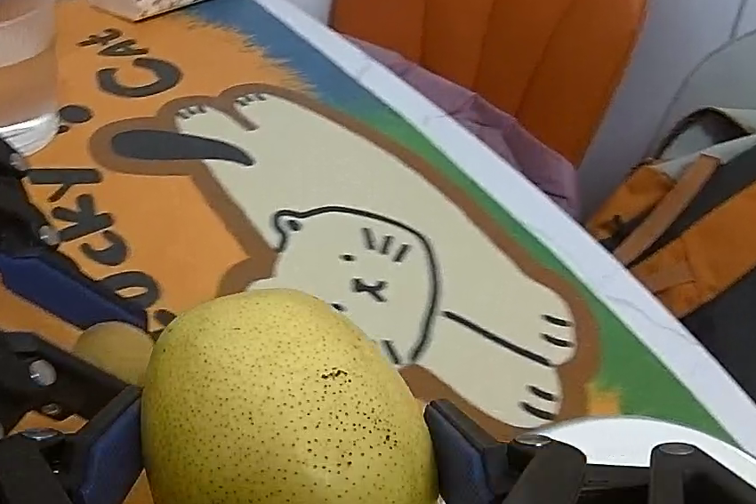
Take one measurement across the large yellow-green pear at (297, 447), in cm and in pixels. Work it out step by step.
Real span ≈ 5.3 cm
Edges: (149, 487), (422, 415)
Span in the image = √((422 - 149)² + (487 - 415)²) = 282 px
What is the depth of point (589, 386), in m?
0.302
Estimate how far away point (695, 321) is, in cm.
46.7
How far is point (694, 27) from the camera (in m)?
0.781
